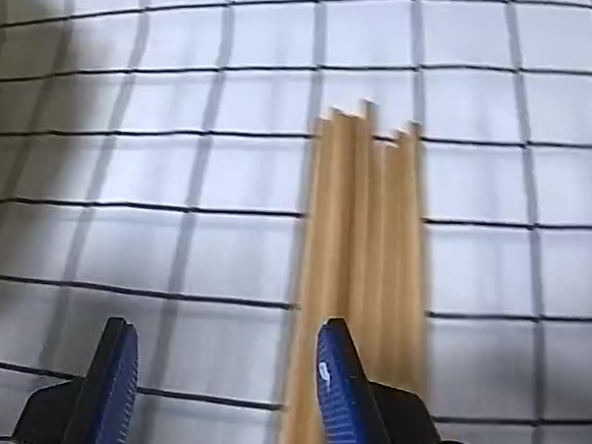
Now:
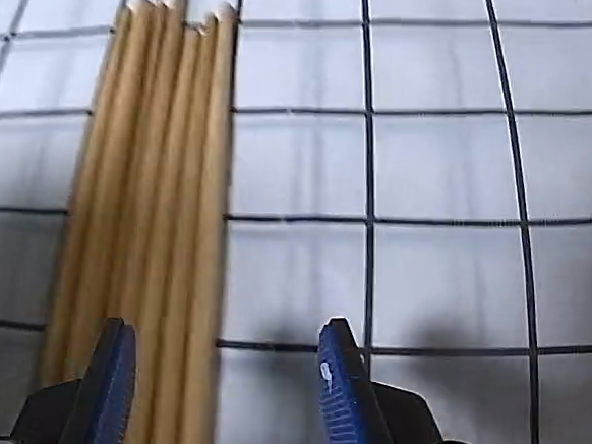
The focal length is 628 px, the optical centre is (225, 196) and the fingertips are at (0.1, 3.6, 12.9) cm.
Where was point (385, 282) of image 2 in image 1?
[553, 370]
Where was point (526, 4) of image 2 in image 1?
out of view
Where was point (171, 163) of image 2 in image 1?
[378, 266]
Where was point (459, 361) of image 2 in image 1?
out of view
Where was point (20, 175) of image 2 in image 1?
[238, 270]
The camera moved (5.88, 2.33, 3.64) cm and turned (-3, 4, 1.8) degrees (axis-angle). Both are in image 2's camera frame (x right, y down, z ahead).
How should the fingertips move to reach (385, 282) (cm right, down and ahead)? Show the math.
In image 1: (553, 370)
Lens distortion: too large to triangulate
Depth by eye ≈ 17.0 cm
Right of the camera = (x - centre x) * depth / focal length = (385 - 225) * 17.0 / 628 = 4.3 cm
Down from the camera = (y - centre y) * depth / focal length = (282 - 196) * 17.0 / 628 = 2.3 cm
Offset = (right, down, depth) - fingertips = (4.3, 2.3, 17.0) - (0.1, 3.6, 12.9) = (4.2, -1.3, 4.1) cm
Between the fingers? no
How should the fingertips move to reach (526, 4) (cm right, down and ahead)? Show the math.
In image 1: out of view, so can't triangulate
Depth by eye ≈ 20.3 cm
Right of the camera ≈ 11.0 cm
Down from the camera ≈ -7.0 cm
Offset = (right, down, depth) - fingertips = (11.0, -7.0, 20.3) - (0.1, 3.6, 12.9) = (10.9, -10.6, 7.4) cm
Between the fingers? no
